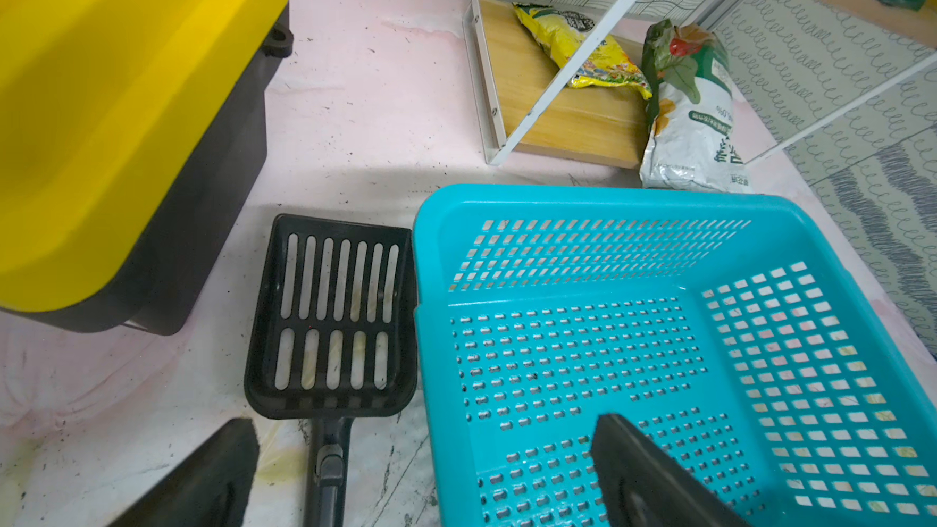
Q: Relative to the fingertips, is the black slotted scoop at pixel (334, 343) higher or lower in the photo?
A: higher
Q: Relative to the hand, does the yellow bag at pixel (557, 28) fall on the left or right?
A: right
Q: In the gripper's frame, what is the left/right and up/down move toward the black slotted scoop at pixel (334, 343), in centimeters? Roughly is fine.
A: left: 6, down: 8
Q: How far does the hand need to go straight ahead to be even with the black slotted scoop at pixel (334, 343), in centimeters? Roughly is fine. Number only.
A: 12
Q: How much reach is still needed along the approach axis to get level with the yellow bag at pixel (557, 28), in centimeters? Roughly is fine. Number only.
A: 36
